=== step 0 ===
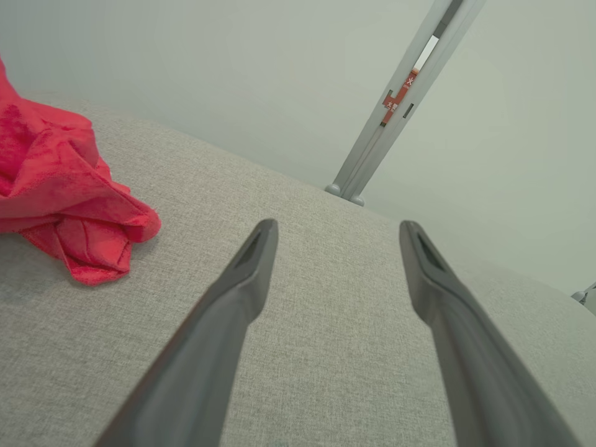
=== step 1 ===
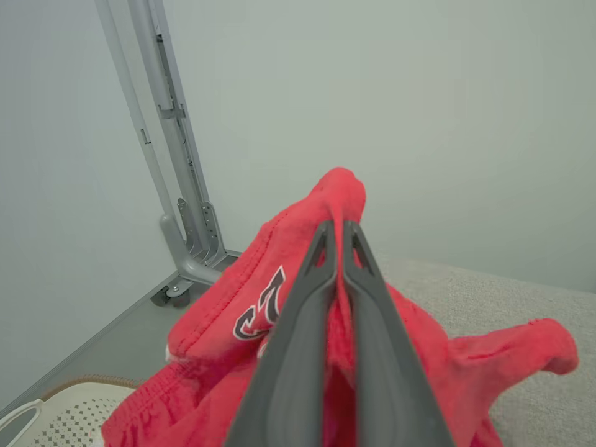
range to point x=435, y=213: 0.613 meters.
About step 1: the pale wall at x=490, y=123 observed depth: 0.490 meters.
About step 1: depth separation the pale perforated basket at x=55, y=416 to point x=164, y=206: 0.269 meters.
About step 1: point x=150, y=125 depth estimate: 0.736 meters.
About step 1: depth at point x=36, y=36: 0.505 meters.
